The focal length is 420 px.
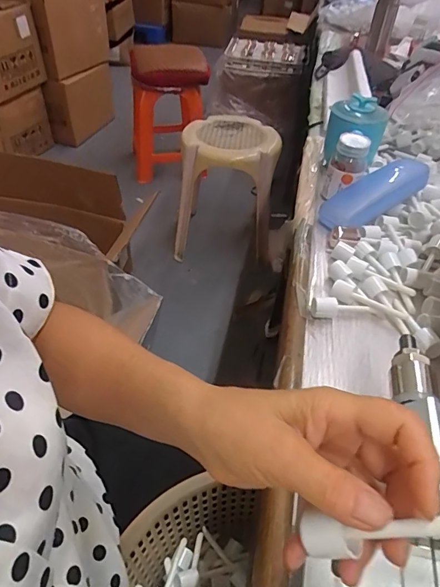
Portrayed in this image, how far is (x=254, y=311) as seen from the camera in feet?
4.49

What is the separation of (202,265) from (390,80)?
861 millimetres

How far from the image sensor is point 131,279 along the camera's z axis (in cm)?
83.3

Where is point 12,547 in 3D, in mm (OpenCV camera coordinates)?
(-92, 112, 185)

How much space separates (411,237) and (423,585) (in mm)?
375

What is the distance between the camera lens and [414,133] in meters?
0.68

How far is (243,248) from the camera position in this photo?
5.365 feet

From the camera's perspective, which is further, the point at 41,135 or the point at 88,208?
the point at 41,135

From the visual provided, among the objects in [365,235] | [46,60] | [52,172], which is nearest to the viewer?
[365,235]

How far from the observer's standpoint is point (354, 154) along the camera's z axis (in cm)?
51.9

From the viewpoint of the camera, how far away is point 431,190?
544 millimetres

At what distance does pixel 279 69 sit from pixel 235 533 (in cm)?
259.8

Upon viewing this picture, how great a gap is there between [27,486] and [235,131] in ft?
4.67

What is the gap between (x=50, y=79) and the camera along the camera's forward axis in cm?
205.0

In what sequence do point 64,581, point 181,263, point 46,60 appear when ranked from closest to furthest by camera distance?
point 64,581 < point 181,263 < point 46,60

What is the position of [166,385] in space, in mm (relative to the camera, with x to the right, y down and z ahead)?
(-30, 52, 237)

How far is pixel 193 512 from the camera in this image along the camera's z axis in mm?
464

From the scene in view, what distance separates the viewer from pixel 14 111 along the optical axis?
6.550 ft

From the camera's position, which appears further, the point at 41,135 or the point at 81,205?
the point at 41,135

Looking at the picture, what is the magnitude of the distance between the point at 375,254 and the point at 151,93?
64.03 inches

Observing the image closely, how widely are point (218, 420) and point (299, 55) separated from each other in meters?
2.83

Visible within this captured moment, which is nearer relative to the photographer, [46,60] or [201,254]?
[201,254]

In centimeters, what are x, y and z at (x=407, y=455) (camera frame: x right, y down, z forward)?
(7.9, 6.9, 17.8)
